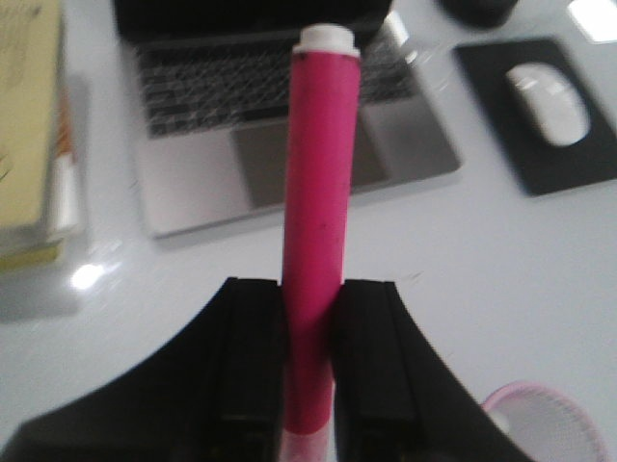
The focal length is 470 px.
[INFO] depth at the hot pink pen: 0.091 m
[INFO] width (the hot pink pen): 0.013 m
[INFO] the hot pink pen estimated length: 0.095 m
